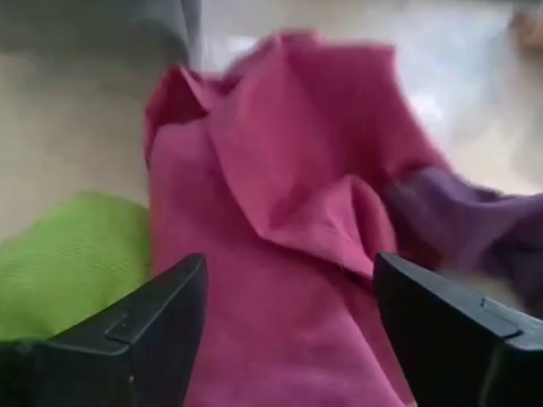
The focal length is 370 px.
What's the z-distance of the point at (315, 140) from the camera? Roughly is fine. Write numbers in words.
eighteen centimetres
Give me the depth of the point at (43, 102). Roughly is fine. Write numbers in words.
twenty-four centimetres
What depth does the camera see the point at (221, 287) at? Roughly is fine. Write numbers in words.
thirteen centimetres
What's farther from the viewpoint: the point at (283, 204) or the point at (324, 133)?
the point at (324, 133)
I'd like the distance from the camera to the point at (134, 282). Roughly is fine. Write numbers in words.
fourteen centimetres
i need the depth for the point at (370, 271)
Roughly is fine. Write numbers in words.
fourteen centimetres
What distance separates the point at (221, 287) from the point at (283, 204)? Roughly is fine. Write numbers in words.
four centimetres
